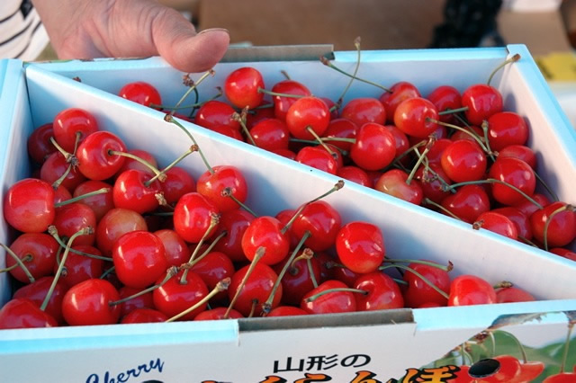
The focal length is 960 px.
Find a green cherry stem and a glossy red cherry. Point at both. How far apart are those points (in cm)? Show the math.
Green cherry stem: at (63, 261), depth ≈ 36.9 cm
Glossy red cherry: at (91, 303), depth ≈ 36.2 cm
Offset in the image plane ≈ 2.0 cm
Depth offset = 36.9 − 36.2 = 0.7 cm
Total distance = √(offset in the image plane² + depth offset²) = √(2.0² + 0.7²) = 2.1 cm
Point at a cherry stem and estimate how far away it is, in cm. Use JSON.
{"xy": [495, 182], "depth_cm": 42.5}
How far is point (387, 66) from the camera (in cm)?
48.4
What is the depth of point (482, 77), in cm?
49.3
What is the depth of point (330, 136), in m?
0.451
